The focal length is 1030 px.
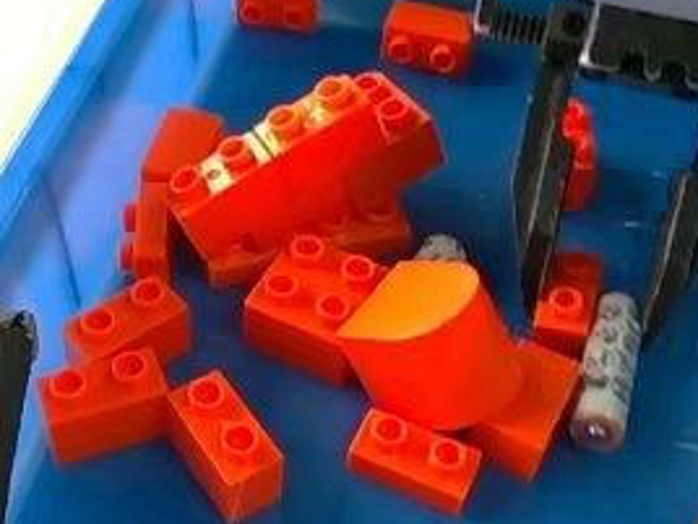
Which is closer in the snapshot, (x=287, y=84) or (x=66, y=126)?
(x=66, y=126)

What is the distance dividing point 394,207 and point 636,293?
0.070 meters

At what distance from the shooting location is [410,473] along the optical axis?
234mm

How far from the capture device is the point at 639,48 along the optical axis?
0.240 meters

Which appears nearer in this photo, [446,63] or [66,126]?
[66,126]

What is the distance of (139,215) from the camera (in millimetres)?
278

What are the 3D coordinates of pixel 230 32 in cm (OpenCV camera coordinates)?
(-4.1, -7.9, 35.9)

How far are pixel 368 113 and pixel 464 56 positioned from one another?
0.086 meters

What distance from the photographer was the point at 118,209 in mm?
276

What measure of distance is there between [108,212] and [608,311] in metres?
0.131

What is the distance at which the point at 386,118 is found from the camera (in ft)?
0.916

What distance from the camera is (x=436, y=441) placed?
235 mm

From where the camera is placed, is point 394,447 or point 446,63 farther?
point 446,63

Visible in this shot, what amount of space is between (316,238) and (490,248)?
56 mm

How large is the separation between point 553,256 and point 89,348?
12.5cm

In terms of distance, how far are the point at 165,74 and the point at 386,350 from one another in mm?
125

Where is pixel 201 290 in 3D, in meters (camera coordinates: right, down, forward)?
(-0.040, 0.008, 0.274)

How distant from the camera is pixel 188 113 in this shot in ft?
1.004

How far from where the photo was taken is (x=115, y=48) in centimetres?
26.3

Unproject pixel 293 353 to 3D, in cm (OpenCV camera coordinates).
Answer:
(-1.4, 2.3, 25.7)

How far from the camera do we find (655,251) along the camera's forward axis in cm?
26.8
